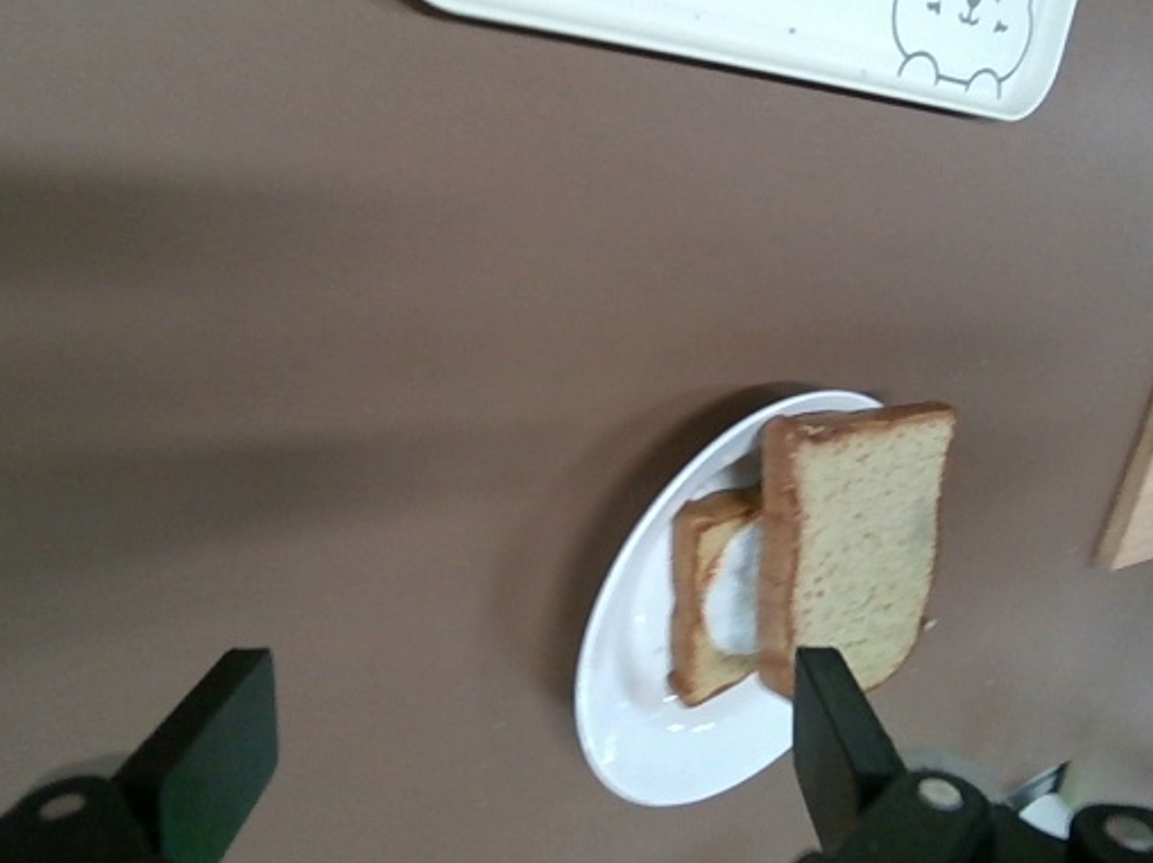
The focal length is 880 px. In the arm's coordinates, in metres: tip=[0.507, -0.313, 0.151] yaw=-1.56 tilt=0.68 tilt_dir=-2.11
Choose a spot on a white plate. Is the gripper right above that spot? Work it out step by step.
White plate: at (658, 753)
Where the gripper would land: (281, 365)
Error right in the picture ≈ 0.135 m
Error up in the picture ≈ -0.239 m
Picture right, in the arm's axes = (cos(yaw), sin(yaw)) = (cos(-1.56), sin(-1.56)) = (0.011, -1.000)
Picture up, in the arm's axes = (-sin(yaw), cos(yaw)) = (1.000, 0.011)
Move = error right × picture right + error up × picture up = 0.135 × (0.011, -1.000) + (-0.239) × (1.000, 0.011) = (-0.238, -0.138) m
Goal = tip + move = (0.507, -0.313) + (-0.238, -0.138) = (0.269, -0.451) m
Length of the move = √((-0.238)² + (-0.138)²) = 0.275 m
Lined up (within 0.02 m)? 0.275 ≥ 0.02, so no
